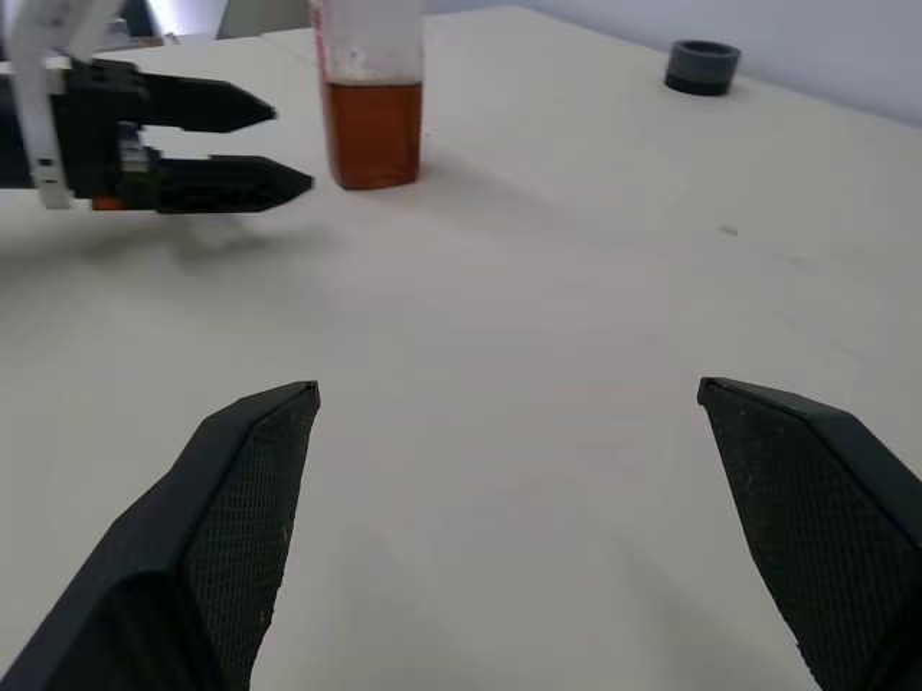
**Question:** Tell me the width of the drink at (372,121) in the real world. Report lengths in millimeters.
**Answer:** approximately 55 mm

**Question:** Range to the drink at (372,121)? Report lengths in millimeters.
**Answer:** approximately 331 mm

